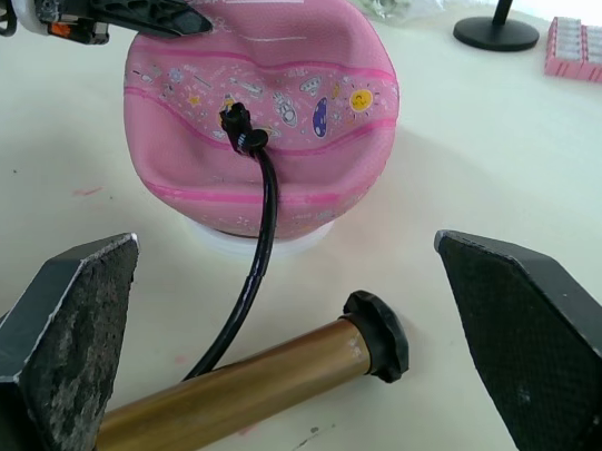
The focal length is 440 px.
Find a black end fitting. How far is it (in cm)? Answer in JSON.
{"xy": [371, 315], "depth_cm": 21.7}
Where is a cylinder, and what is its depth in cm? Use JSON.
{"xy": [173, 422], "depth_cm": 18.3}
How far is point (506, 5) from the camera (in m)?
0.523
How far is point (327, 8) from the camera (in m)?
0.252
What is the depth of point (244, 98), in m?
0.297
